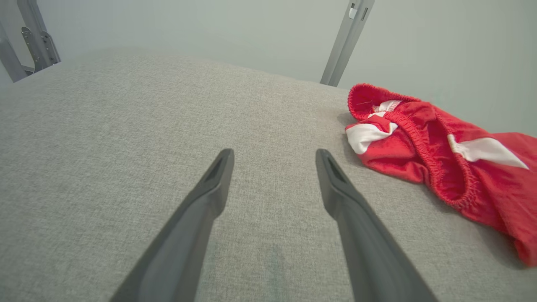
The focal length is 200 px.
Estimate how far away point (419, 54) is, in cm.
65.0
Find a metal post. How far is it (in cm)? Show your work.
Location: (346, 42)
Opposite edges: (336, 37), (356, 44)
Size in the image = √((356 - 336)² + (44 - 37)²) = 21 px
Physical size ≈ 6.9 cm
Depth = focal length · physical size / size in the image = 200 · 6.9 / 21 = 65.7 cm
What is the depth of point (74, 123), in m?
0.202
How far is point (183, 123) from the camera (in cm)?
22.9
